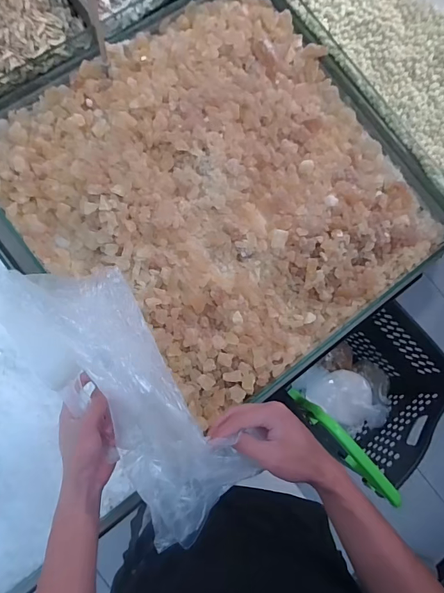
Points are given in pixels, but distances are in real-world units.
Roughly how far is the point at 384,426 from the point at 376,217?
0.671 m

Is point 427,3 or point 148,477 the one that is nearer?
point 148,477

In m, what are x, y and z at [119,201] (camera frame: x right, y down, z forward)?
(-0.190, -0.168, 0.735)

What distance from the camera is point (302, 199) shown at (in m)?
0.861

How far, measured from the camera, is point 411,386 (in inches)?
48.47

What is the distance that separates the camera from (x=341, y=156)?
0.899 meters

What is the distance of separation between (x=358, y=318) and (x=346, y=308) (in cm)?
3.8

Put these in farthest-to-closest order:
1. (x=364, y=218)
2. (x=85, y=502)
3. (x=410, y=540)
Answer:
(x=410, y=540)
(x=364, y=218)
(x=85, y=502)

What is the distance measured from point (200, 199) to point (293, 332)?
0.336 metres

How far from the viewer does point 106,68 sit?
0.855 metres

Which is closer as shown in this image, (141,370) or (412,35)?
(141,370)

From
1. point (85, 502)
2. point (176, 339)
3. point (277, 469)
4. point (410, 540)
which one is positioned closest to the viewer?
point (277, 469)

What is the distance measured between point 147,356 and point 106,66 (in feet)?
2.224

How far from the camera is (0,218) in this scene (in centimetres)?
79.6

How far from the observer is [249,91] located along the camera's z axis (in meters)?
0.855

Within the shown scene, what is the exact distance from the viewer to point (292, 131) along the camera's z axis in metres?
0.879

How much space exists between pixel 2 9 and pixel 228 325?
0.753 metres

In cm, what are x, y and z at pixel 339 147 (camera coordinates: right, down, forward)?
(25.9, -32.1, 91.0)

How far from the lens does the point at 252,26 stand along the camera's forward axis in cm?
92.2

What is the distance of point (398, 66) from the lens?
0.936 meters

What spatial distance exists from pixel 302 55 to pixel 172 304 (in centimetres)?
60.8

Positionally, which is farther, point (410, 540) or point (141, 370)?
point (410, 540)

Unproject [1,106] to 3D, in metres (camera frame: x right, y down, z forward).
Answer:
(-0.450, -0.379, 0.834)
